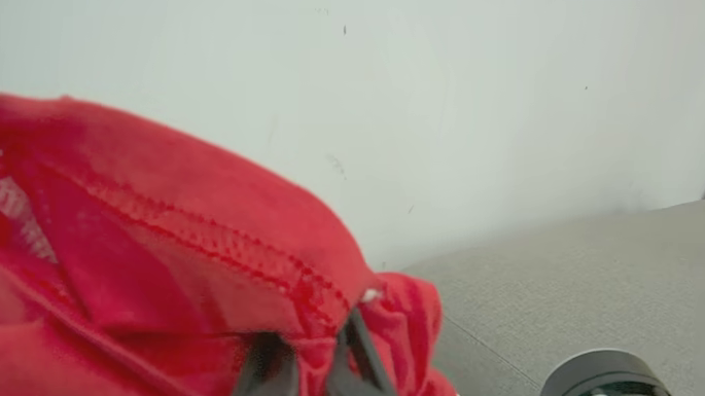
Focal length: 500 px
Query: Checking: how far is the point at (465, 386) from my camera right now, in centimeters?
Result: about 52.3cm
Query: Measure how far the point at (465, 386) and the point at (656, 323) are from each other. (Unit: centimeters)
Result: about 22.7cm
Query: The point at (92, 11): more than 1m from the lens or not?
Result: no
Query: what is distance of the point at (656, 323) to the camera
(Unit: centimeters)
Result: about 56.9cm
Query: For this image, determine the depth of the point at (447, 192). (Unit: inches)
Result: about 33.8in
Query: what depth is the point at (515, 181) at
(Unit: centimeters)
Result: about 96.3cm
